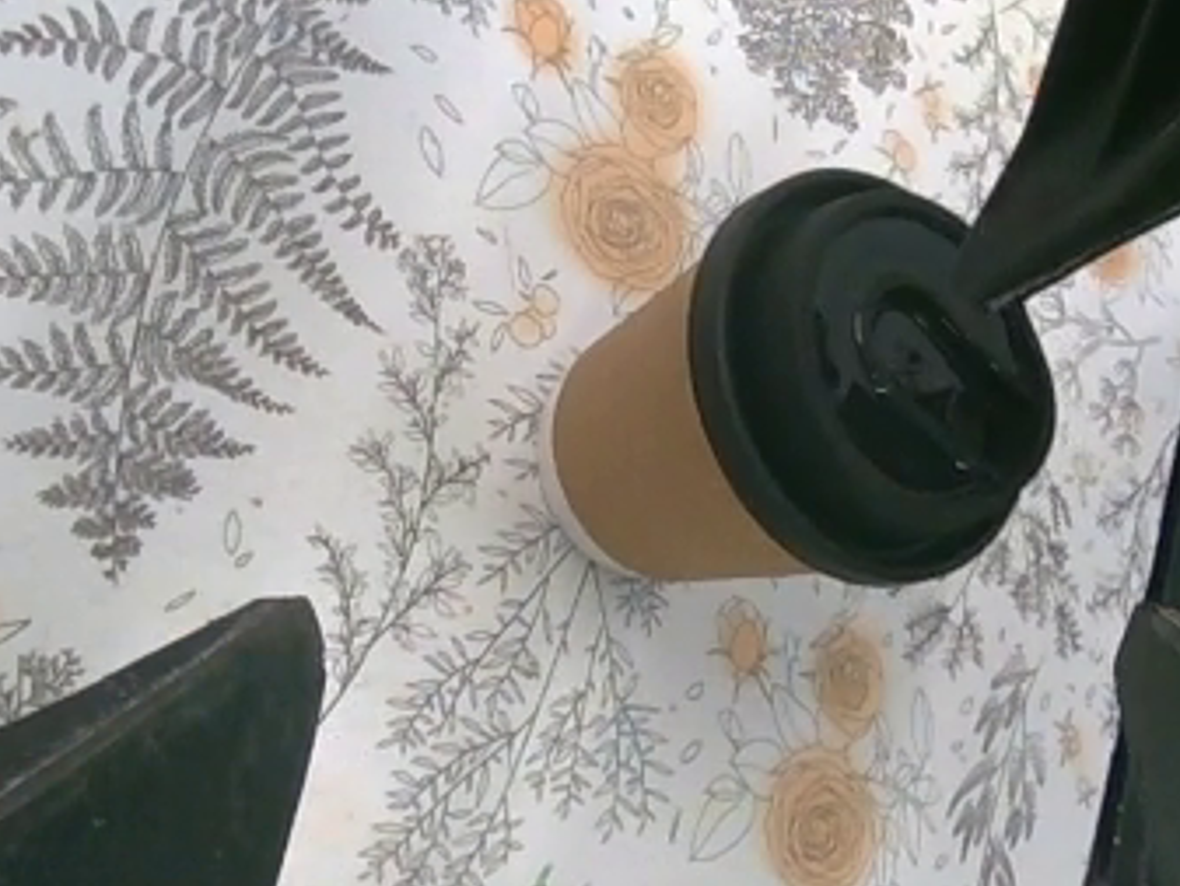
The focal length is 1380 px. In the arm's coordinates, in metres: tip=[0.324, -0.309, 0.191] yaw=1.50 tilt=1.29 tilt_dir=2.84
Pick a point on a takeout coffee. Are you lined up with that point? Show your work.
Takeout coffee: pixel (635, 443)
Going straight down, the gripper lands at: (210, 773)
Gap right in the picture: about 0.065 m
Gap up in the picture: about 0.070 m
Picture right, in the arm's axes = (cos(yaw), sin(yaw)) = (cos(1.50), sin(1.50)) = (0.071, 0.997)
Picture up, in the arm's axes = (-sin(yaw), cos(yaw)) = (-0.997, 0.071)
Move = gap right * picture right + gap up * picture up = 0.065 * (0.071, 0.997) + 0.070 * (-0.997, 0.071) = (-0.065, 0.070) m
Target = tip + move = (0.324, -0.309) + (-0.065, 0.070) = (0.259, -0.239) m
Length of the move = sqrt((-0.065)^2 + 0.070^2) = 0.096 m
Lined up (within 0.02 m)? 0.096 >= 0.02, so no
